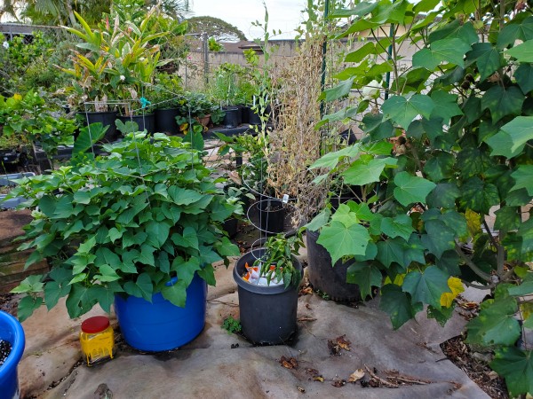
Euclidean distance the tree branch seen at (472,264) to the black nursery pot seen at (266,306) - 3 feet
the tree branch seen at (472,264) z-depth - 7 feet
width of the potted plant seen at (131,236) in scene - 3 feet
the potted plant seen at (131,236) z-depth - 7 feet
object width the black nursery pot seen at (266,306) - 1 foot
